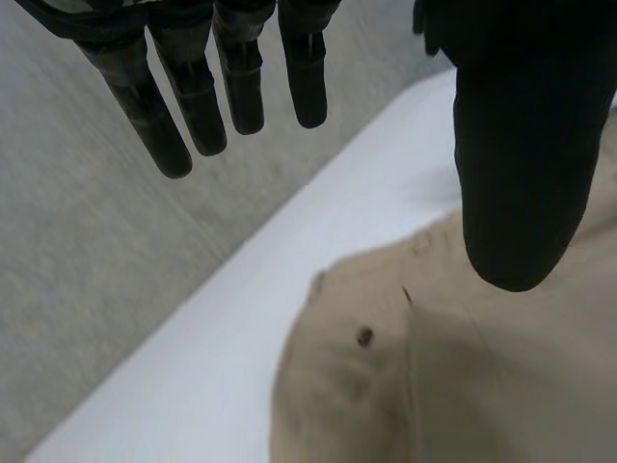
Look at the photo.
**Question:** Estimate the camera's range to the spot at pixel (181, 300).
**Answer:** Its depth is about 72.4 cm.

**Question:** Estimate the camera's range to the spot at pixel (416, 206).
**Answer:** Its depth is about 53.9 cm.

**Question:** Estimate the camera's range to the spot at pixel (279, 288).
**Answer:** Its depth is about 58.3 cm.

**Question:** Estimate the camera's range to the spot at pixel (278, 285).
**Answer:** Its depth is about 59.2 cm.

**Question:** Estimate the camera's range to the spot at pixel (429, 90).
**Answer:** Its depth is about 88.3 cm.

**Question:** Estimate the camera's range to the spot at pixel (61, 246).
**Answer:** Its depth is about 62.3 cm.

